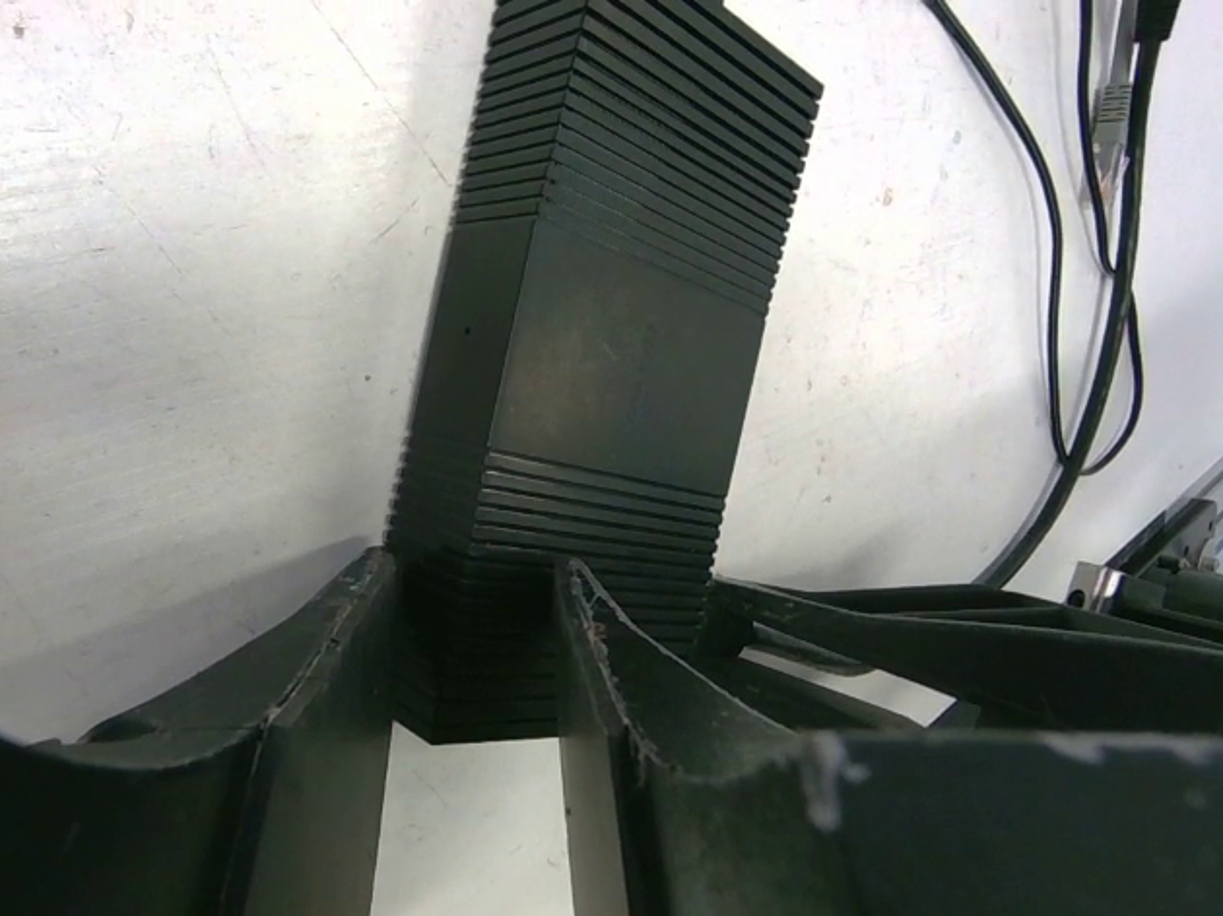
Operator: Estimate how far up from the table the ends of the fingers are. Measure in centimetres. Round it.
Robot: The drop is 2 cm.
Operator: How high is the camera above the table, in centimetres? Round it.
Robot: It's 14 cm up.
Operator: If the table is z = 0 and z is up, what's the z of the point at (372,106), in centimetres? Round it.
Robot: It's 0 cm up.
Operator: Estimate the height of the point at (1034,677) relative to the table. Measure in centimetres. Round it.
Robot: It's 8 cm up.
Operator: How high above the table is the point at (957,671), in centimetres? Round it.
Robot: It's 7 cm up.
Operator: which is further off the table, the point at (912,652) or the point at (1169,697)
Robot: It's the point at (1169,697).
